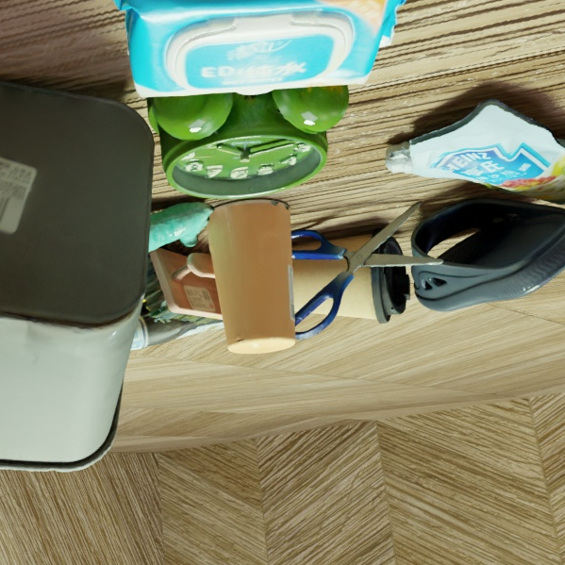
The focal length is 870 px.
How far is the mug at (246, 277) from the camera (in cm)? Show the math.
Edges: (247, 200), (255, 354)
Actual size ~ 13.5 cm
Apparent size = sqrt((255 - 247)**2 + (354 - 200)**2) = 154 px
Depth = focal length * actual size / apparent size = 870 * 13.5 / 154 = 76.3 cm
